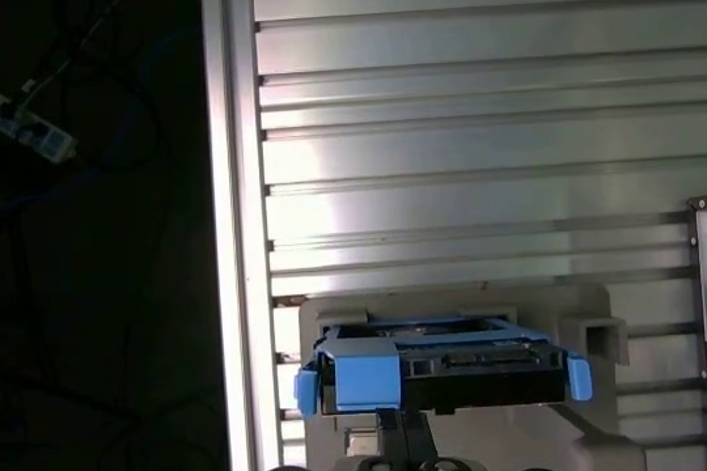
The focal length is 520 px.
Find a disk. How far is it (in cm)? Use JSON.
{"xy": [449, 368], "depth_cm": 21.1}
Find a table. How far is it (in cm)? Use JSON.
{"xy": [469, 113], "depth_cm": 37.0}
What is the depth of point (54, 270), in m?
1.168
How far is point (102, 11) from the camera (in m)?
1.191
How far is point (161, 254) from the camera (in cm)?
117.9
